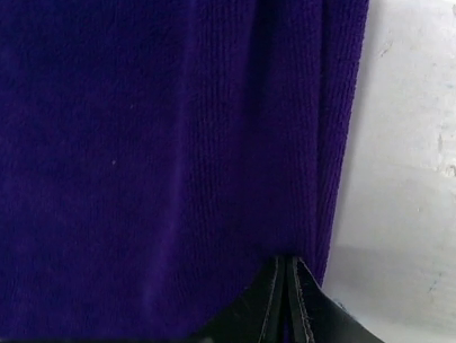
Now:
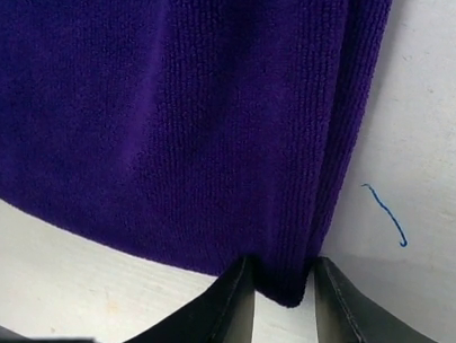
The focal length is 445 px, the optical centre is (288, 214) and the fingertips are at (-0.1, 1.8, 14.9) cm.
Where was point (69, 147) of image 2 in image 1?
[87, 290]
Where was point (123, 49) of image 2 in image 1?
[131, 215]
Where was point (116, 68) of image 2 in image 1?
[126, 228]
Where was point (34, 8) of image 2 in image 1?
[54, 186]
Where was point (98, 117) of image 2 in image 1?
[112, 265]
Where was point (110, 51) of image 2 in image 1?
[120, 216]
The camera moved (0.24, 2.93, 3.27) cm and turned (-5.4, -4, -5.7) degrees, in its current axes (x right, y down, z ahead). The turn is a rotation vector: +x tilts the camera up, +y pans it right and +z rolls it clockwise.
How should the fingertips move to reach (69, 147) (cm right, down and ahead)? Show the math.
In image 1: (87, 290)
Lens distortion: small
Corrected for the turn = (87, 290) rotated by (5.4, 4, 5.7) degrees = (121, 228)
Disparity in y = 228 - 147 = 81 px
Pixels from centre = 228 - 214 = 14 px
Depth = (focal length * move down - pixels from centre * move ahead) / disparity = (445 * 2.93 - 14 * 3.27) / 81 = (1303.85 - 45.78) / 81 = 1258.07 / 81 = 15.5 cm
Right of the camera = (x - centre x) * depth / focal length = (69 - 288) * 15.5 / 445 = -7.6 cm
Down from the camera = (y - centre y) * depth / focal length = (147 - 214) * 15.5 / 445 = -2.3 cm
From the fingertips = (right, down, depth) - fingertips = (-7.6, -2.3, 15.5) - (-0.1, 1.8, 14.9) = (-7.5, -4.1, 0.6) cm
Between the fingers? no
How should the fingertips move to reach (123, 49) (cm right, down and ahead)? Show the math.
In image 1: (131, 215)
Lens distortion: small
Corrected for the turn = (131, 215) rotated by (5.4, 4, 5.7) degrees = (167, 160)
Disparity in y = 160 - 49 = 111 px
Pixels from centre = 160 - 214 = -54 px
Depth = (focal length * move down - pixels from centre * move ahead) / disparity = (445 * 2.93 - (-54) * 3.27) / 111 = (1303.85 - (-176.58)) / 111 = 1480.43 / 111 = 13.3 cm
Right of the camera = (x - centre x) * depth / focal length = (123 - 288) * 13.3 / 445 = -4.9 cm
Down from the camera = (y - centre y) * depth / focal length = (49 - 214) * 13.3 / 445 = -4.9 cm
From the fingertips = (right, down, depth) - fingertips = (-4.9, -4.9, 13.3) - (-0.1, 1.8, 14.9) = (-4.8, -6.7, -1.6) cm
Between the fingers? no
